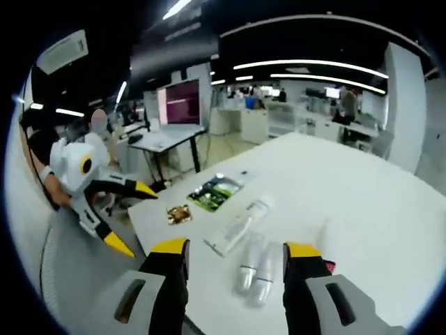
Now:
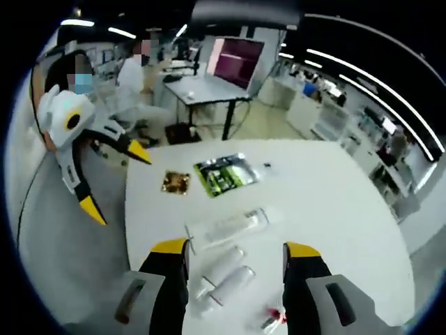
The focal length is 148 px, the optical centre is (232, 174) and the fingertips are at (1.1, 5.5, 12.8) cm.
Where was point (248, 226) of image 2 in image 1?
[254, 218]
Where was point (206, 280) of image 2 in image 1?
[246, 267]
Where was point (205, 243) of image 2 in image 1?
[227, 243]
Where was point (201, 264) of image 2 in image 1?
[233, 262]
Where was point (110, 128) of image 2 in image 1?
[115, 176]
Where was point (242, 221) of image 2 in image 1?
[246, 214]
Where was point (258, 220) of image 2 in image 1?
[259, 208]
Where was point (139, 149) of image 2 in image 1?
[144, 187]
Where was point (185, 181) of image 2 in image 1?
[185, 210]
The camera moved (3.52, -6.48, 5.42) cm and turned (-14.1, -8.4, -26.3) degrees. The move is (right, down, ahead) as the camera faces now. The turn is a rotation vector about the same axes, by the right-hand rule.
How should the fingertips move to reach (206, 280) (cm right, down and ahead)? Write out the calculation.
In image 1: (246, 267)
Lens distortion: too large to triangulate
Estimated depth ≈ 18.5 cm
Right of the camera ≈ -4.0 cm
Down from the camera ≈ 16.5 cm
Offset = (right, down, depth) − fingertips = (-4.0, 16.5, 18.5) − (1.1, 5.5, 12.8) = (-5.1, 11.0, 5.7) cm
Between the fingers? no
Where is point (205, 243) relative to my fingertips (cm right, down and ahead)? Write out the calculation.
In image 1: (227, 243)
Lens distortion: small
With the camera's turn undone = (227, 243) rotated by (14.1, 8.4, 26.3) degrees = (228, 200)
Shift in y = 200 − 243 = -43 px
Pixels from centre = 200 − 174 = 26 px
Depth = (focal length × move down − pixels from centre × move ahead) ÷ shift = (148 × (-6.48) − 26 × 5.42) ÷ (-43) = (-959.04 − 140.92) ÷ (-43) = -1099.96 ÷ (-43) = 25.6 cm
Right of the camera ≈ -4.9 cm
Down from the camera ≈ 13.0 cm
Offset = (right, down, depth) − fingertips = (-4.9, 13.0, 25.6) − (1.1, 5.5, 12.8) = (-6.0, 7.5, 12.8) cm
Between the fingers? no
